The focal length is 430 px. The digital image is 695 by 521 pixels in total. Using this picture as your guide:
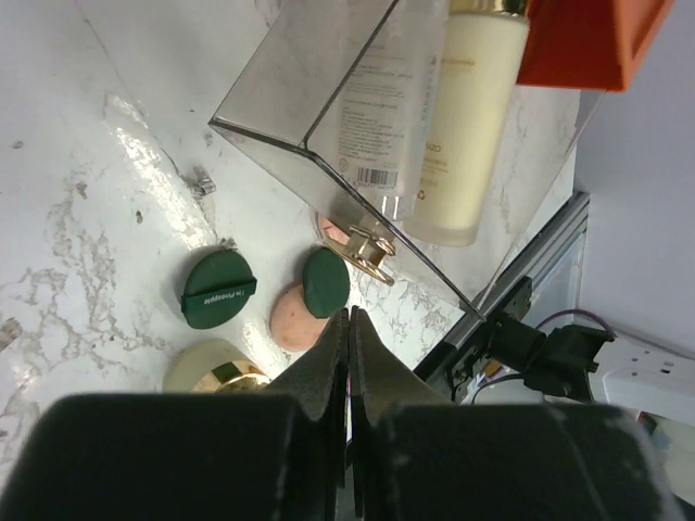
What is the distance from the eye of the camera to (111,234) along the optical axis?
0.22m

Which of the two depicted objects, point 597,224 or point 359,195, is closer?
point 359,195

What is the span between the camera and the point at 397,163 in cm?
17.9

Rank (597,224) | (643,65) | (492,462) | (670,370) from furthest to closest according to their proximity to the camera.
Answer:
(597,224)
(643,65)
(670,370)
(492,462)

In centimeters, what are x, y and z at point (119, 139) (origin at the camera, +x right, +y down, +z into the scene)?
(-11.4, -6.0, 20.6)

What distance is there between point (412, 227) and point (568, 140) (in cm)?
46.0

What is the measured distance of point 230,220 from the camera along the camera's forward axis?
0.26 metres

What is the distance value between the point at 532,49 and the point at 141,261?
0.905ft

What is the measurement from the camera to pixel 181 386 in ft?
0.83

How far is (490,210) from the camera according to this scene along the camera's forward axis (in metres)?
0.49

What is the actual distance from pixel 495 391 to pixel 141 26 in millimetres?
630

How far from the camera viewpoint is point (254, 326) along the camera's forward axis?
0.30 metres

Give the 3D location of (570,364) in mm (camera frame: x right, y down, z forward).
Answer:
(244, 115, 477)

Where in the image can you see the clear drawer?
(291, 100)

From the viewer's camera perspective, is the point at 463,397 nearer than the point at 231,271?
No

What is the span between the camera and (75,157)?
19.6 centimetres

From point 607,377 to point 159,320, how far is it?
0.44 metres

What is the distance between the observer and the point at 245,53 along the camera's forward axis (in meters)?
0.23
